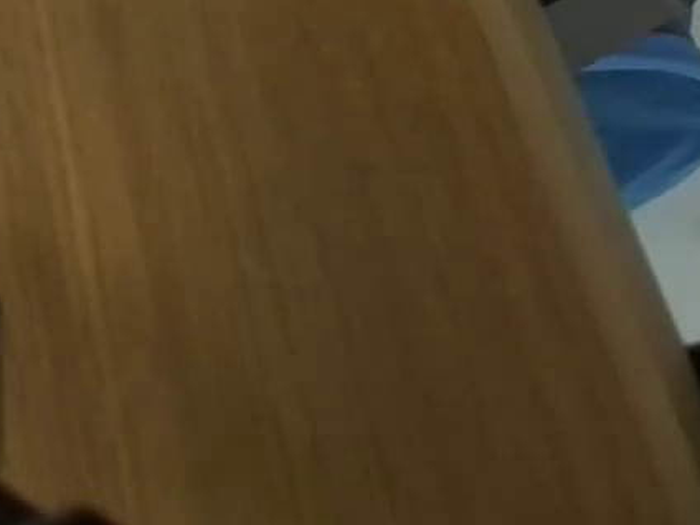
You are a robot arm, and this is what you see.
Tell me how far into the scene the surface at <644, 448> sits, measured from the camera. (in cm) That's 13.0 cm.
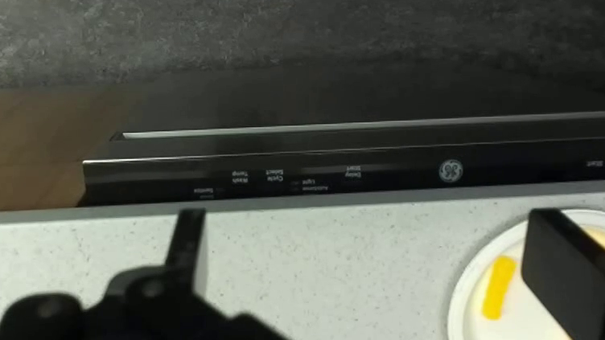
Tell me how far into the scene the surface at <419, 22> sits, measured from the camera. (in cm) That's 126.6 cm.
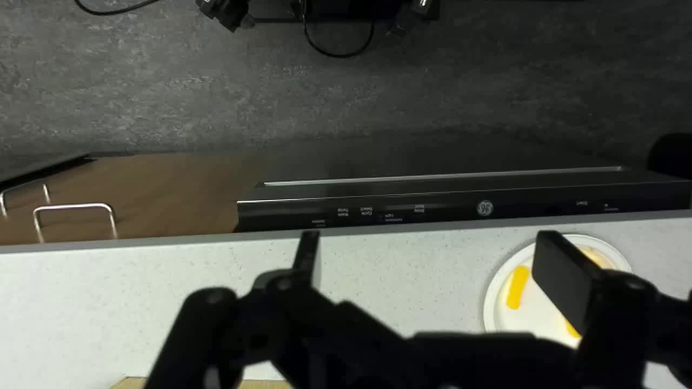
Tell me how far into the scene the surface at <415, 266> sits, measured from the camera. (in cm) That's 46.0 cm.
